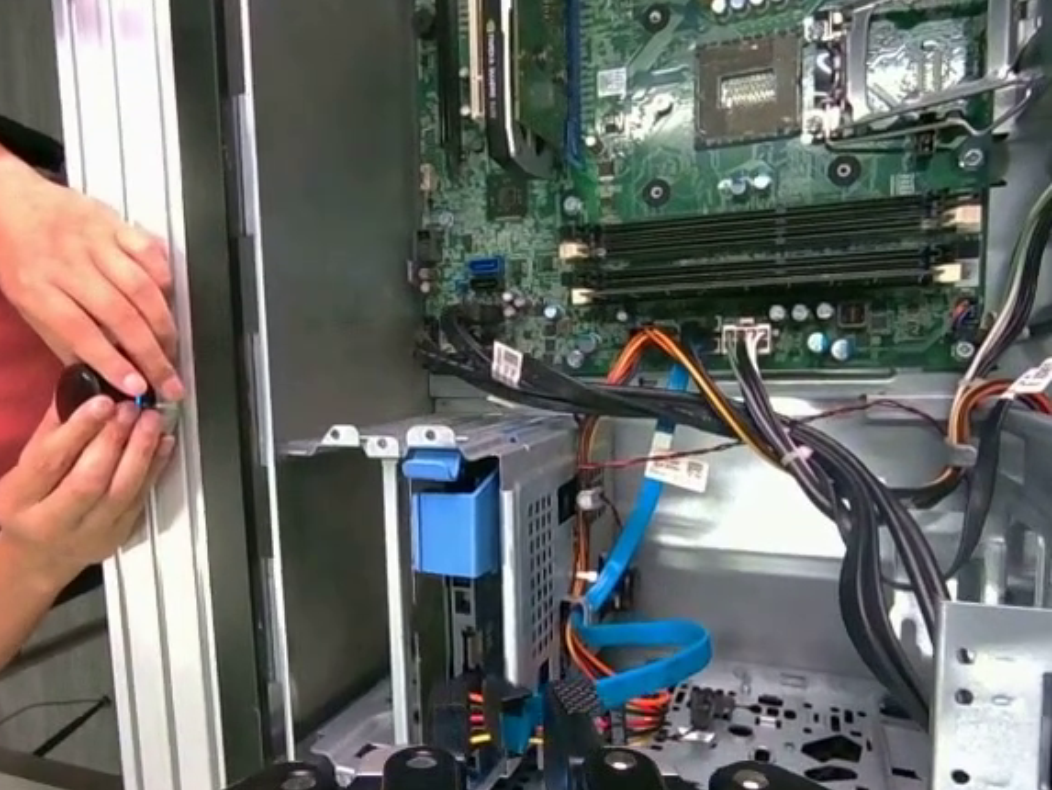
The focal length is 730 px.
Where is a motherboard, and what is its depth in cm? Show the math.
Pixel: (704, 160)
Edges: (421, 178), (992, 178)
Size in the image = 992 - 421 = 571 px
True size ≈ 24.4 cm
Depth = focal length × true size / size in the image = 730 × 24.4 / 571 = 31.2 cm
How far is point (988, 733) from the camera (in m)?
0.169
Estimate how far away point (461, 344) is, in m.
0.310
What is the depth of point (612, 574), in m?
0.299
